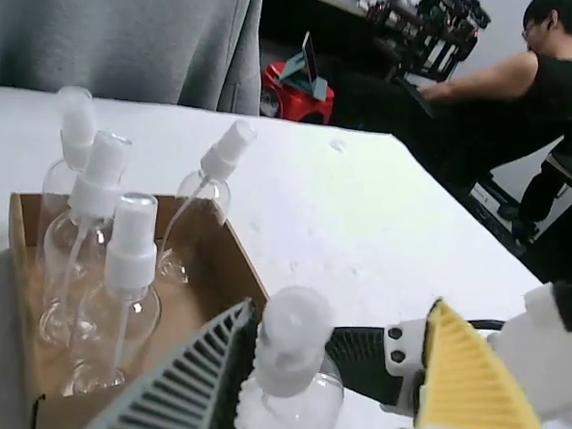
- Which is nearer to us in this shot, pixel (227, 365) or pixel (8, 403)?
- Pixel (227, 365) is nearer the lens.
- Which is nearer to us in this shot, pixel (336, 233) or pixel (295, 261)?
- Pixel (295, 261) is nearer the lens.
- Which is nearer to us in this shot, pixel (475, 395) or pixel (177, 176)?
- Pixel (475, 395) is nearer the lens.
